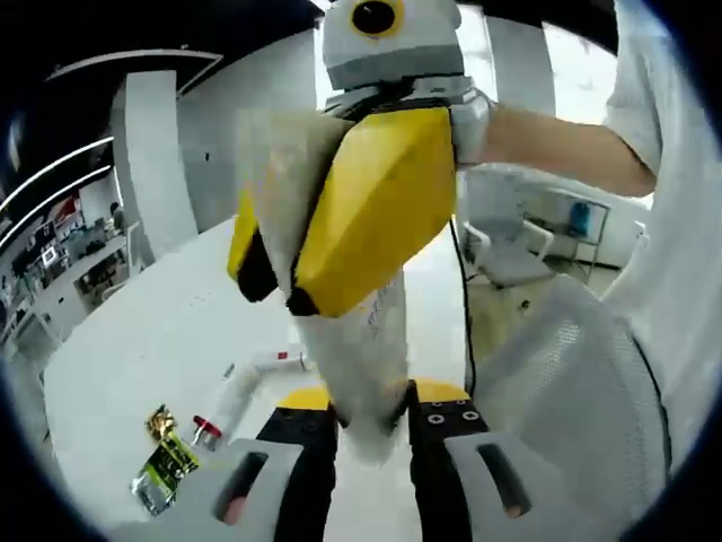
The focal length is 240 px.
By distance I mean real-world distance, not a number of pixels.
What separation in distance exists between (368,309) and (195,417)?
33.1 centimetres

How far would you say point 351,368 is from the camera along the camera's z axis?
0.066m

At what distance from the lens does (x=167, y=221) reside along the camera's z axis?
6.652 feet

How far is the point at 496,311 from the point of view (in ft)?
4.960

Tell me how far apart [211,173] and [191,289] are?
298.8 centimetres

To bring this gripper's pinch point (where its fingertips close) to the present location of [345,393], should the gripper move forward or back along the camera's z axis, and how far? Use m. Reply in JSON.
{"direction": "back", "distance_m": 0.052}

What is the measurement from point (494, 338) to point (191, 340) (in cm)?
153.6

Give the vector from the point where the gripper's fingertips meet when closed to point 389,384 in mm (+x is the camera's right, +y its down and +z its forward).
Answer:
(11, -10, -47)

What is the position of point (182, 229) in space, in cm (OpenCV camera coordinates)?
(-225.0, -50.2, 226.7)

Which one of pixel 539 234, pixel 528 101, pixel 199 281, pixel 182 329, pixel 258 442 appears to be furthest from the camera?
pixel 528 101

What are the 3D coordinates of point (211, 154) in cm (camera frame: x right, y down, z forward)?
(-211.6, -159.9, 249.2)

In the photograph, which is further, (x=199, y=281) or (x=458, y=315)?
(x=199, y=281)

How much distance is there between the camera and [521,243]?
1490 mm

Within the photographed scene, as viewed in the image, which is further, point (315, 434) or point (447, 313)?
point (447, 313)

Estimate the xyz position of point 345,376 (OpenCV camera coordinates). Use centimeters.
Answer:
(-0.6, 3.2, 6.7)

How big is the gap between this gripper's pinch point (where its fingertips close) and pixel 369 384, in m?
0.055

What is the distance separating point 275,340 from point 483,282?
69.05 inches

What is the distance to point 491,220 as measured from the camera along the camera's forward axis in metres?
1.419

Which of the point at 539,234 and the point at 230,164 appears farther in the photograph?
the point at 230,164

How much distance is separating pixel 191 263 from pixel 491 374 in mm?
952

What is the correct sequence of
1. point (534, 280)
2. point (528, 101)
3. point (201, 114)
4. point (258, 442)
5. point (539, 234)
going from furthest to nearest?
point (201, 114) > point (528, 101) > point (539, 234) > point (534, 280) > point (258, 442)

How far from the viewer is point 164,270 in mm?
695

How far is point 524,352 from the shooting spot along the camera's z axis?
23.7 centimetres

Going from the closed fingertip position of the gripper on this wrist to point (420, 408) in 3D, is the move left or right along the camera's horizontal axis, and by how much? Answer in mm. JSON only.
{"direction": "right", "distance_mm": 24}

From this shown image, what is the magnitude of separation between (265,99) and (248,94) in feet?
0.991

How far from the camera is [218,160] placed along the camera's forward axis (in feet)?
8.289

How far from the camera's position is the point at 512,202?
134.6 centimetres
